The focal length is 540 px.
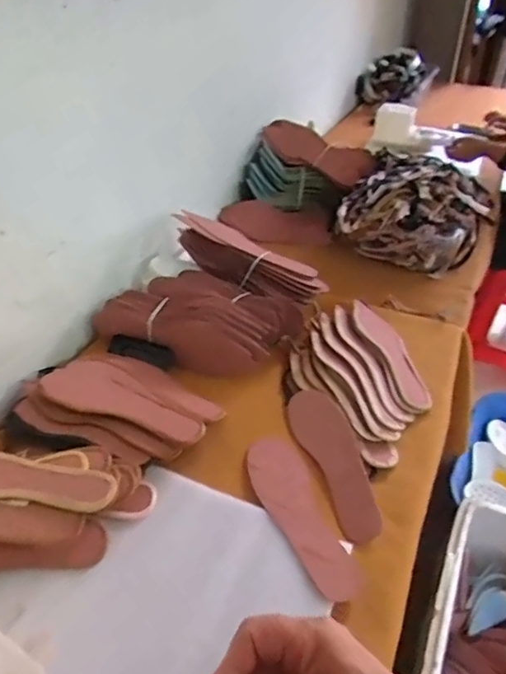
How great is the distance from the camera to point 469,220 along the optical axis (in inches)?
44.74

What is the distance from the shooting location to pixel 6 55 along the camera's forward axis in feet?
2.140

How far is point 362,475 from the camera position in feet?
2.329

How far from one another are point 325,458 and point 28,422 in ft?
1.348

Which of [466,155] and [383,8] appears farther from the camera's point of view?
[383,8]

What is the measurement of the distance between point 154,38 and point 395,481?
2.704 ft

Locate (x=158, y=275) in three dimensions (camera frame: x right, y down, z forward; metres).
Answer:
(-0.173, -0.113, 0.989)

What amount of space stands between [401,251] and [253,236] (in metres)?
0.364

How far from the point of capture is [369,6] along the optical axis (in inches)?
76.01

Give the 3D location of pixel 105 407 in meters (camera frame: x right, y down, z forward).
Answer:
(-0.203, 0.097, 0.753)

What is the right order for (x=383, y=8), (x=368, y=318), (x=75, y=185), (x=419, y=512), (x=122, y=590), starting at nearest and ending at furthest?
1. (x=122, y=590)
2. (x=419, y=512)
3. (x=75, y=185)
4. (x=368, y=318)
5. (x=383, y=8)

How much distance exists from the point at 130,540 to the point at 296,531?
0.635 ft

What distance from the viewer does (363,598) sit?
59.2 cm

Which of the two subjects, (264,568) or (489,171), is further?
(489,171)

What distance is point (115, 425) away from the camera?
729 millimetres

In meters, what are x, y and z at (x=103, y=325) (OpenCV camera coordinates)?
(-0.251, -0.020, 0.909)

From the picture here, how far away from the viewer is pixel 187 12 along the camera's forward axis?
37.88 inches

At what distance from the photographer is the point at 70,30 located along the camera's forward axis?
726 millimetres

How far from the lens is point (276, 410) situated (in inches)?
32.02

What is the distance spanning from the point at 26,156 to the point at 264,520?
0.559 meters

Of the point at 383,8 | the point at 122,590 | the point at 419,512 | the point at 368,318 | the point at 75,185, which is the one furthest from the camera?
the point at 383,8

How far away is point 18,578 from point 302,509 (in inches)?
13.09

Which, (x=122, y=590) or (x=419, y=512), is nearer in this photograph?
(x=122, y=590)
